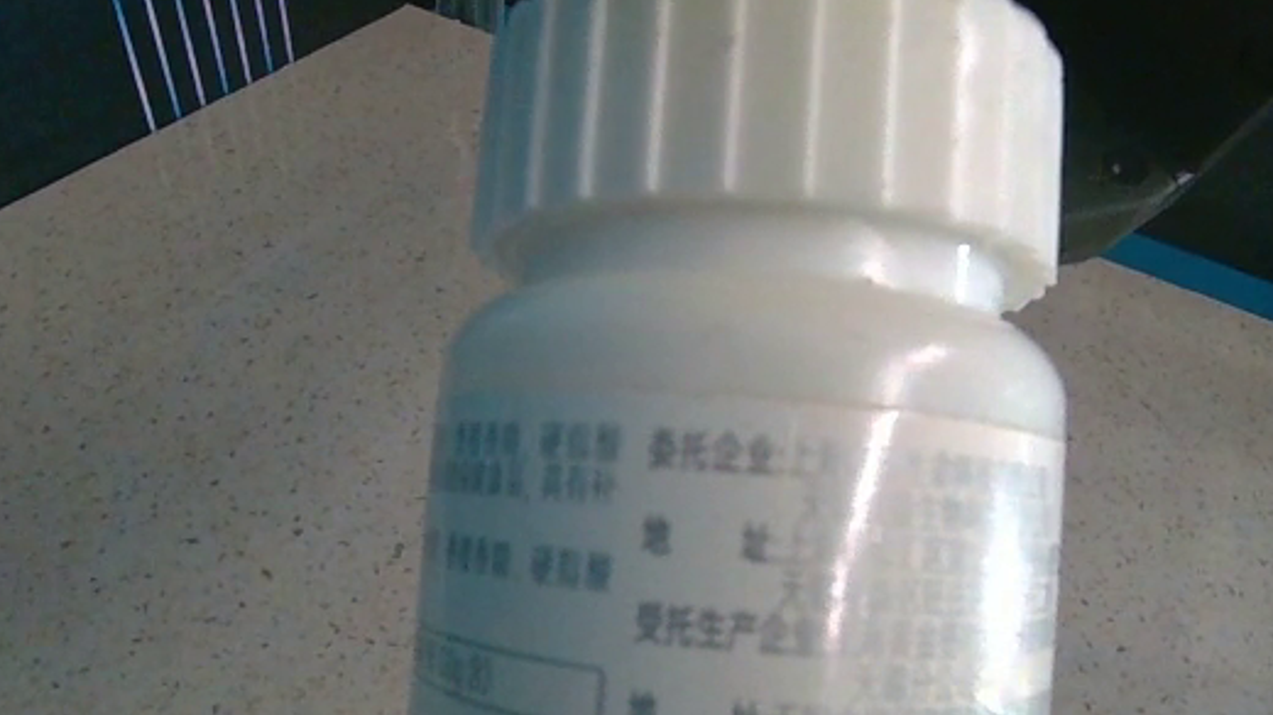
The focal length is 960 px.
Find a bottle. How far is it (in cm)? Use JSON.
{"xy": [730, 711], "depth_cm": 5.1}
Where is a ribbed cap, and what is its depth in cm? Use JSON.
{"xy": [787, 69], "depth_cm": 5.5}
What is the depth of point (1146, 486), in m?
0.45
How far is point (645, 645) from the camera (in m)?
0.05
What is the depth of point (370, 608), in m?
0.34
